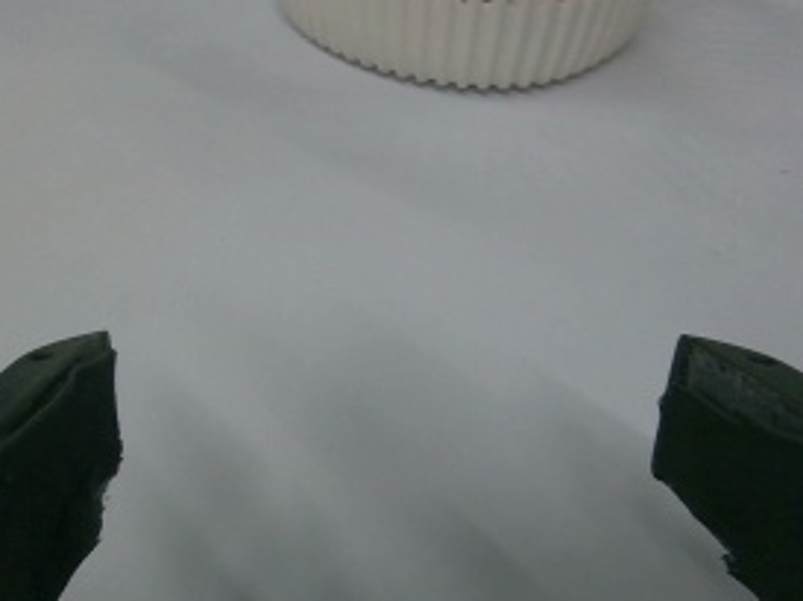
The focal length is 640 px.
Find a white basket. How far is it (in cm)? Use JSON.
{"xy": [485, 33], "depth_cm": 20.7}
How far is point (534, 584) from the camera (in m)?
0.119
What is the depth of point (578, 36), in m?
0.213
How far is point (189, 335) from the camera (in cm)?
16.0
